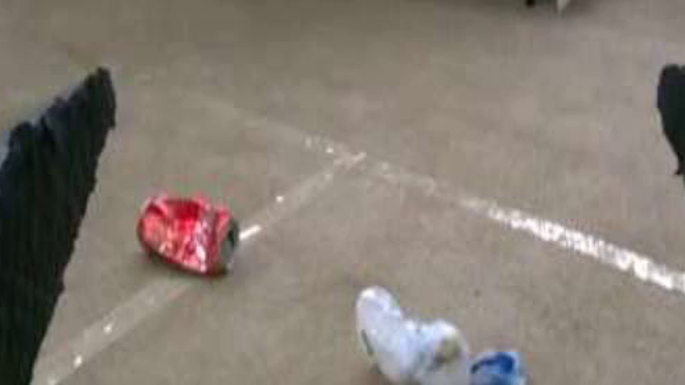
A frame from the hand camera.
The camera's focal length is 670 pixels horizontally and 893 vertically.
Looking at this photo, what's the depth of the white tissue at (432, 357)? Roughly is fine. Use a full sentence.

Looking through the camera, the white tissue at (432, 357) is about 0.68 m away.

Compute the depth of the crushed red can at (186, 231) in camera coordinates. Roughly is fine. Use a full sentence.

The z-distance from the camera to the crushed red can at (186, 231) is 0.90 m.

